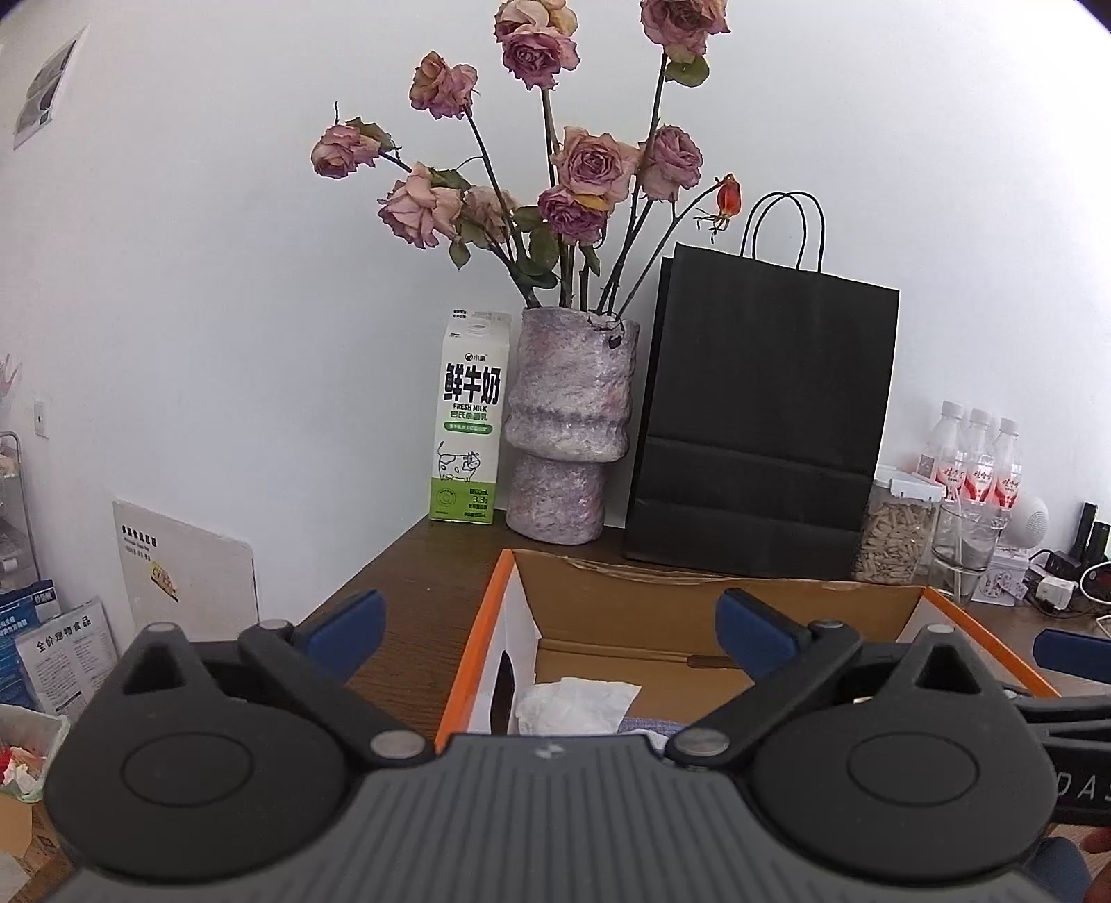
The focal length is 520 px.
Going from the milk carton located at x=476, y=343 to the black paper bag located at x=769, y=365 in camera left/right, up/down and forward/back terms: 29.9 cm right, 2.8 cm down and 5.0 cm back.
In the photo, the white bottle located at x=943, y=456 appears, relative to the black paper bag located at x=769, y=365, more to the right.
